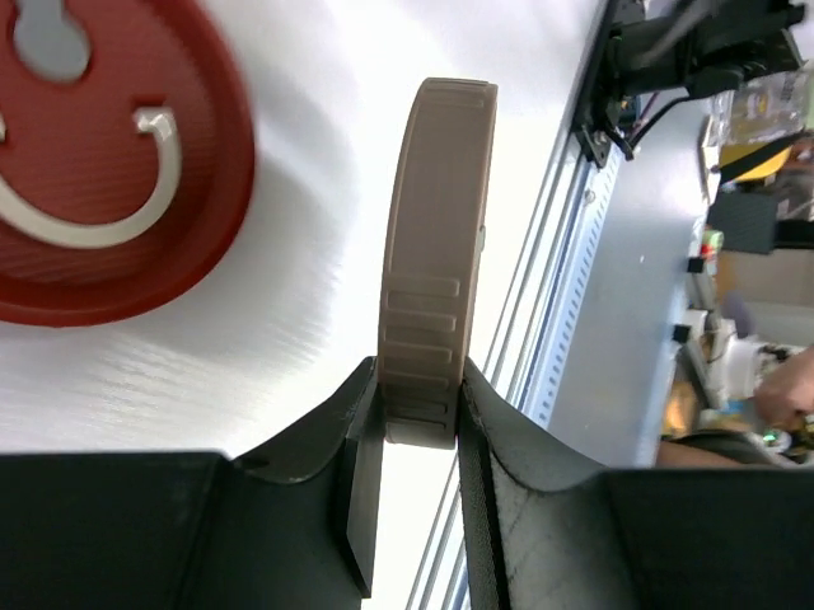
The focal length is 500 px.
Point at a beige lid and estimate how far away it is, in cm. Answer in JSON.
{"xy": [436, 234], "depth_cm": 11.0}
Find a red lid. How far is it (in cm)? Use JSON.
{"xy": [78, 159], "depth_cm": 13.8}
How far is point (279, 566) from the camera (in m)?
0.056
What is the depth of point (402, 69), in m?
0.258
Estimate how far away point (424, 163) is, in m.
0.113
